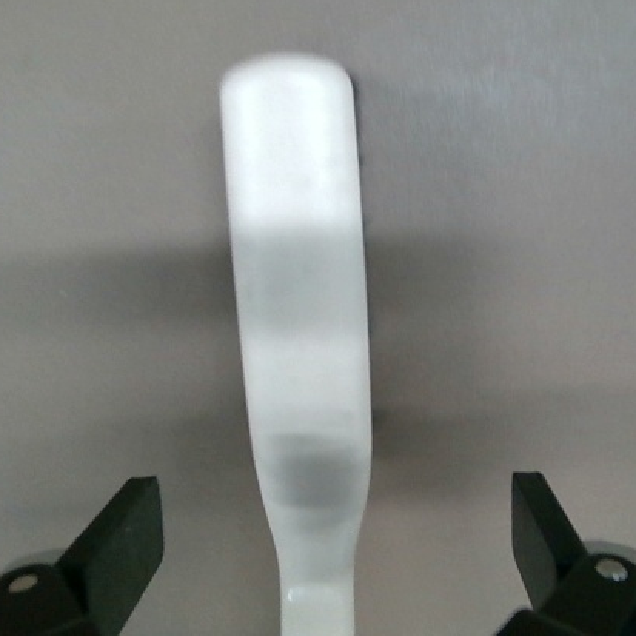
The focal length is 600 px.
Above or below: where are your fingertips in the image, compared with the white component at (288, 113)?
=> below
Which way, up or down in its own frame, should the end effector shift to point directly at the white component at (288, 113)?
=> up
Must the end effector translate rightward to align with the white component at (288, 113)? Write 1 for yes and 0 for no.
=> 0
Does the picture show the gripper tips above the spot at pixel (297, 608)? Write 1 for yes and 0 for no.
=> 1
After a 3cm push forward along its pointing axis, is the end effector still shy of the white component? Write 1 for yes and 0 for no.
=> 0
